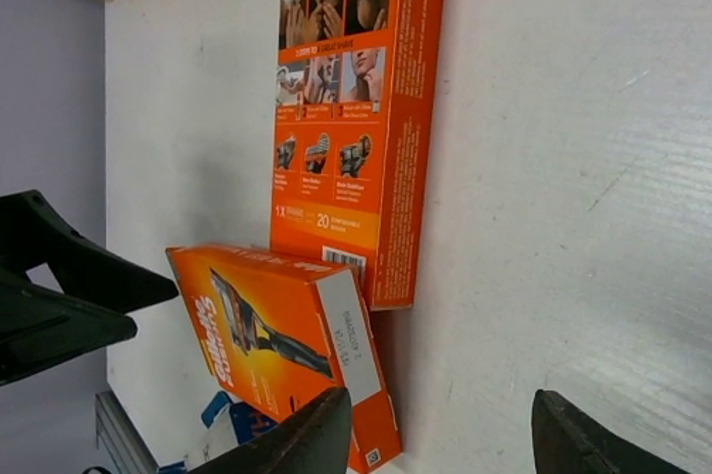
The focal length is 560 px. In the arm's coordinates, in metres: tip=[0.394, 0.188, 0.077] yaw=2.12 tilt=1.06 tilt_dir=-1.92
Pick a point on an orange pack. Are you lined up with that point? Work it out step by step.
Orange pack: pixel (357, 55)
Going straight down, the gripper lands at: (582, 360)
Gap right in the picture ≈ -0.098 m
Gap up in the picture ≈ 0.121 m
Picture right, in the arm's axes = (cos(yaw), sin(yaw)) = (cos(2.12), sin(2.12)) = (-0.522, 0.853)
Picture up, in the arm's axes = (-sin(yaw), cos(yaw)) = (-0.853, -0.522)
Move = gap right · picture right + gap up · picture up = -0.098 · (-0.522, 0.853) + 0.121 · (-0.853, -0.522) = (-0.052, -0.147) m
New position = tip + move = (0.394, 0.188) + (-0.052, -0.147) = (0.342, 0.041) m
Length of the move = √((-0.052)² + (-0.147)²) = 0.156 m
Lined up (within 0.02 m)? 0.156 ≥ 0.02, so no
